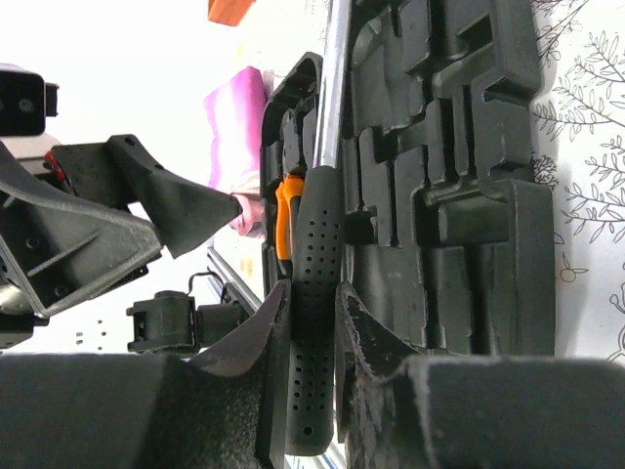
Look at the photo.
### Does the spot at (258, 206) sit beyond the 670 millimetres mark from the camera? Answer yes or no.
No.

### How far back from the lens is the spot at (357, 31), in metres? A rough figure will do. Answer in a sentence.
In this image, the depth of the spot at (357, 31) is roughly 0.27 metres.

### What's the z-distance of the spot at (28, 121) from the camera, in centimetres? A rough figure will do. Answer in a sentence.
The spot at (28, 121) appears at a camera distance of 25 centimetres.

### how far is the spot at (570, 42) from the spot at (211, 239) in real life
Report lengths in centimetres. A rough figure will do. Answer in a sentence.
Measured point to point, the spot at (211, 239) and the spot at (570, 42) are 74 centimetres apart.

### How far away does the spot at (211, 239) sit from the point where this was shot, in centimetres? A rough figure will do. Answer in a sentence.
The range from the camera to the spot at (211, 239) is 81 centimetres.

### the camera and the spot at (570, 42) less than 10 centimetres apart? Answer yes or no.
No.

